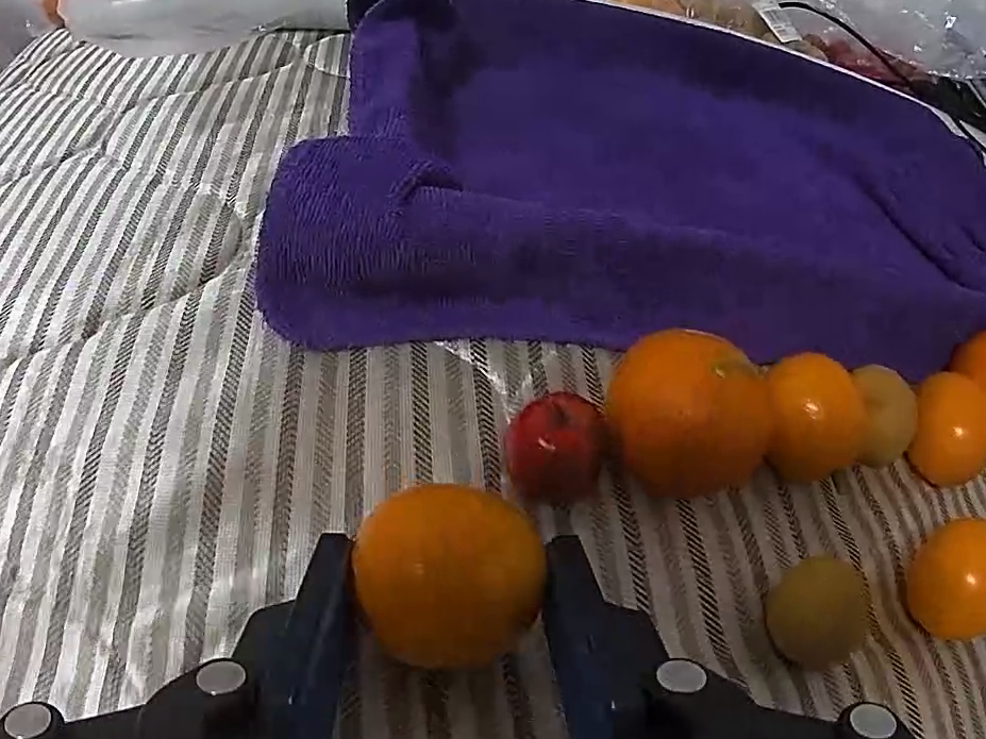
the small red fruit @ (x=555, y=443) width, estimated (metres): 0.022
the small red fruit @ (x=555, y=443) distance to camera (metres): 0.136
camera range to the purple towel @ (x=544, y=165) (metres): 0.229
